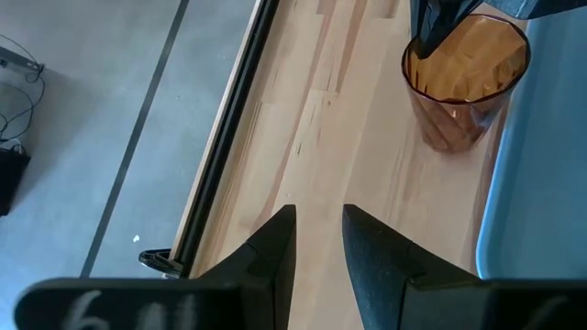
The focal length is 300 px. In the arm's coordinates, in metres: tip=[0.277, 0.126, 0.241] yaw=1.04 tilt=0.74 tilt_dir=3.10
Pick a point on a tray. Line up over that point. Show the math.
Tray: at (533, 235)
Going straight down, the gripper lands at: (394, 243)
Gap right in the image ≈ 0.131 m
Gap up in the image ≈ 0.005 m
Image right, in the arm's axes = (cos(yaw), sin(yaw)) = (cos(1.04), sin(1.04)) = (0.506, 0.862)
Image up, in the arm's axes = (-sin(yaw), cos(yaw)) = (-0.862, 0.506)
Move = gap right × image right + gap up × image up = 0.131 × (0.506, 0.862) + 0.005 × (-0.862, 0.506) = (0.062, 0.115) m
New position = tip + move = (0.277, 0.126) + (0.062, 0.115) = (0.339, 0.241) m
Length of the move = √(0.062² + 0.115²) = 0.131 m
Lined up already (within 0.02 m)? 0.131 ≥ 0.02, so no
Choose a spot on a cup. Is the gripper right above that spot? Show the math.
Cup: at (461, 82)
Going straight down, the gripper lands at: (394, 243)
Gap right in the image ≈ 0.081 m
Gap up in the image ≈ 0.144 m
Image right, in the arm's axes = (cos(yaw), sin(yaw)) = (cos(1.04), sin(1.04)) = (0.506, 0.862)
Image up, in the arm's axes = (-sin(yaw), cos(yaw)) = (-0.862, 0.506)
Move = gap right × image right + gap up × image up = 0.081 × (0.506, 0.862) + 0.144 × (-0.862, 0.506) = (-0.083, 0.143) m
New position = tip + move = (0.277, 0.126) + (-0.083, 0.143) = (0.194, 0.269) m
Length of the move = √((-0.083)² + 0.143²) = 0.165 m
Lined up (within 0.02 m)? 0.165 ≥ 0.02, so no
